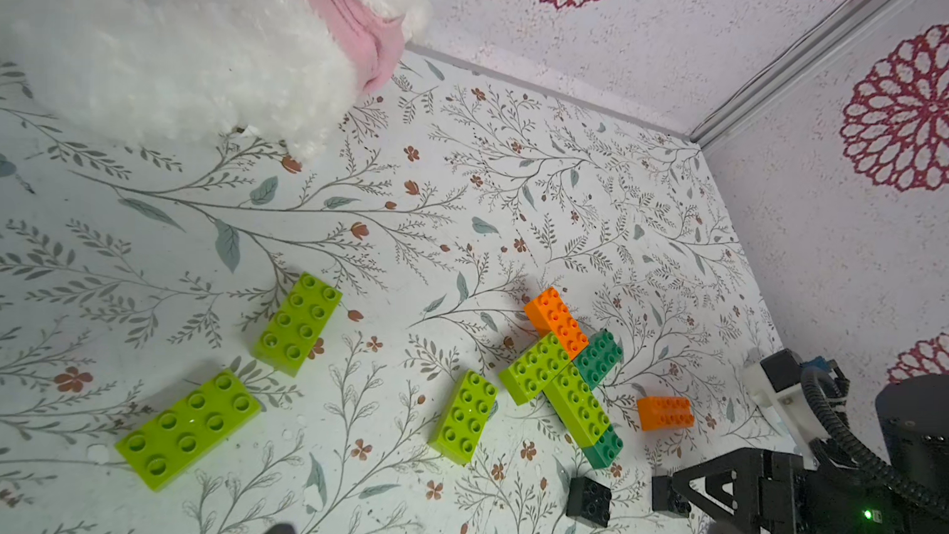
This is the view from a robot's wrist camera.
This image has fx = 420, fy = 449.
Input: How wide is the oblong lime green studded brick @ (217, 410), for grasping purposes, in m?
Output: 0.031 m
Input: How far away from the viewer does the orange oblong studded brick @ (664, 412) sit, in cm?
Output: 45.9 cm
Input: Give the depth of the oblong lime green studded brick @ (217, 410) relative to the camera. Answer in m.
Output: 0.253 m
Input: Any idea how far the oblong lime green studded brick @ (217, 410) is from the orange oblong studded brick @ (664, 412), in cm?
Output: 40.5 cm
